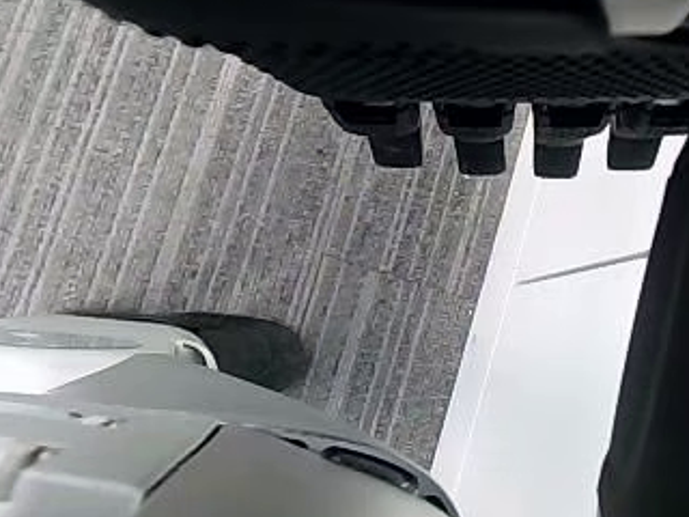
**Question:** need distance point <214, 490> to point <638, 330>
Give it in m. Tell me briefly.
**Answer:** distance from point <214, 490> to point <638, 330> is roughly 0.045 m

**Question:** Point <638, 330> is how far from the camera? Give it in m. Use a full sentence.
**Answer:** Seen from the camera, point <638, 330> lies at a depth of 0.058 m.

**Question:** Estimate depth: point <9, 186>. Give it in m. Tell me briefly.
**Answer:** Along the camera's viewing axis, point <9, 186> is 0.590 m out.

**Question:** closest to cam between point <466, 416> and point <214, 490>? Use a full sentence.
**Answer:** In this photo, of point <466, 416> and point <214, 490>, the one closer to the camera is point <214, 490>.

**Question:** How far does point <9, 186> sit from point <466, 416>? Give it in m. Use a full sentence.
**Answer:** Point <9, 186> lies at a distance from point <466, 416> of about 0.411 m.

